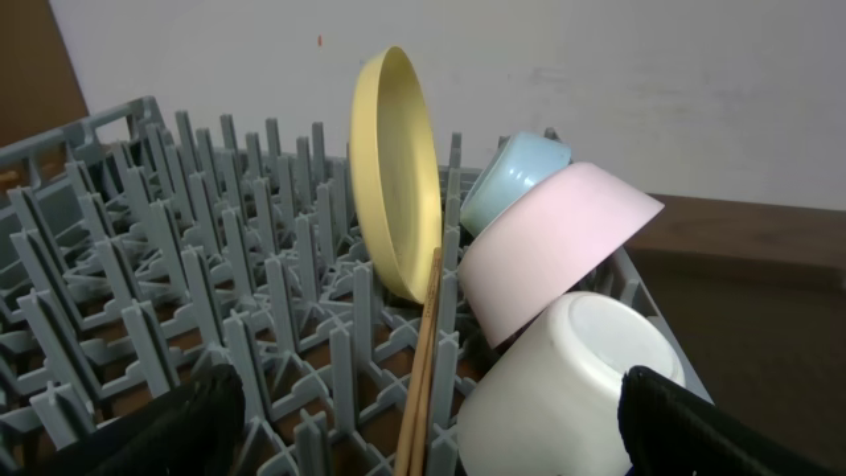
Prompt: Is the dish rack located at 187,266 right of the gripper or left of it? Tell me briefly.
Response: Left for the dish rack.

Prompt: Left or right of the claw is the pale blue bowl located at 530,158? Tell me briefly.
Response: The pale blue bowl? right.

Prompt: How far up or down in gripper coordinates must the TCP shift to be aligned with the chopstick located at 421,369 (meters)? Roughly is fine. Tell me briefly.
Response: It's 0.11 m down.

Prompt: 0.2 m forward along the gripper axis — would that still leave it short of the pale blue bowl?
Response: Yes.

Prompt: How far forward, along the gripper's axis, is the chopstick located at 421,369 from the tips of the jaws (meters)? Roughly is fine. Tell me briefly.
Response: 0.13 m more.

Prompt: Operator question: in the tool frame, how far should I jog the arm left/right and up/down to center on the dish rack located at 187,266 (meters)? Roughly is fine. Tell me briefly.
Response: Go 0.15 m left and 0.06 m down.

